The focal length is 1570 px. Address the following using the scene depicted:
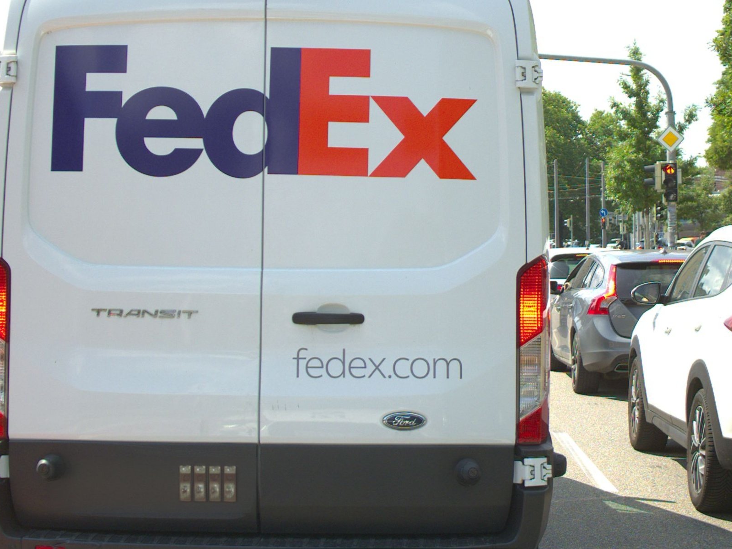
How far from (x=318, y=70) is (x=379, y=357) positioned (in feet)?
3.20

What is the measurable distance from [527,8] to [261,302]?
1.34 metres

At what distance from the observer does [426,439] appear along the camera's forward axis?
5.15 m

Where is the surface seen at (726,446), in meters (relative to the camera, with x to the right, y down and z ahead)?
(1.93, 0.92, 8.40)

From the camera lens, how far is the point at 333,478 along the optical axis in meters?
5.10

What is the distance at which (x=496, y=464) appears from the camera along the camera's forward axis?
16.9 ft

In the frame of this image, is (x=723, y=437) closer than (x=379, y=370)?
No

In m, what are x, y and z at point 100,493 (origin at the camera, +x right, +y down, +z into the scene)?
(-0.87, 0.71, 5.15)

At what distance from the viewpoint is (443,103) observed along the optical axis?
17.1ft

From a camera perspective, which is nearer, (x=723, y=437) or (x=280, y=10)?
(x=280, y=10)

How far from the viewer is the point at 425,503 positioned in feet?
16.8

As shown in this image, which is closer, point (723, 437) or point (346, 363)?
point (346, 363)

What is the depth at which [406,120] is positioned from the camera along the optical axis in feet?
17.0

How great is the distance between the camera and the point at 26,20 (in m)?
5.30

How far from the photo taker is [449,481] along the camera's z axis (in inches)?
202

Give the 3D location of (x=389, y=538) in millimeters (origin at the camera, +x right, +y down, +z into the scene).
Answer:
(76, 849, 5085)

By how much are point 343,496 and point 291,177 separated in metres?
1.05

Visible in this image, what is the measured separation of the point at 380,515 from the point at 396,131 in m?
1.25

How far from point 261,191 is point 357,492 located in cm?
104

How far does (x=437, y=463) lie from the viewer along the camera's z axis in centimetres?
514

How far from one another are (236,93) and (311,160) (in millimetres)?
344
